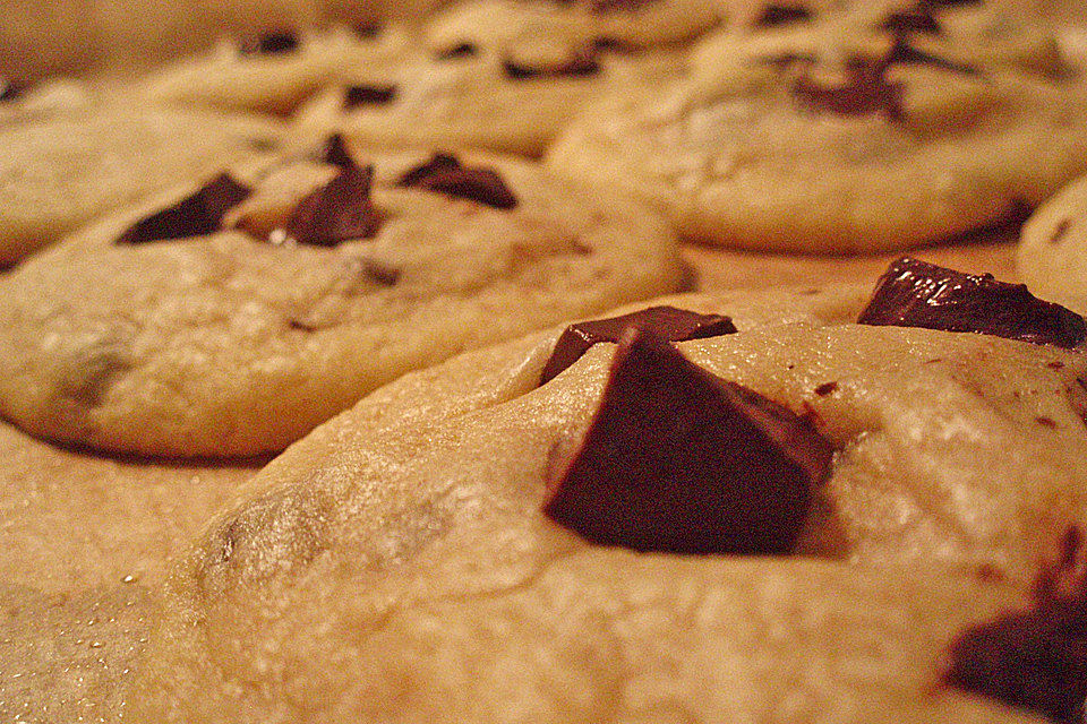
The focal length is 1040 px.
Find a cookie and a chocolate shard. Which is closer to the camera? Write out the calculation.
Cookie: at (272, 69), depth: about 22.8 cm
Chocolate shard: at (686, 462), depth: about 8.1 cm
Compare the depths: 8.1 < 22.8
Closer: chocolate shard
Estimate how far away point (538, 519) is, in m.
0.082
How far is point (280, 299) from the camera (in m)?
0.115
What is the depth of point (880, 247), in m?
0.139
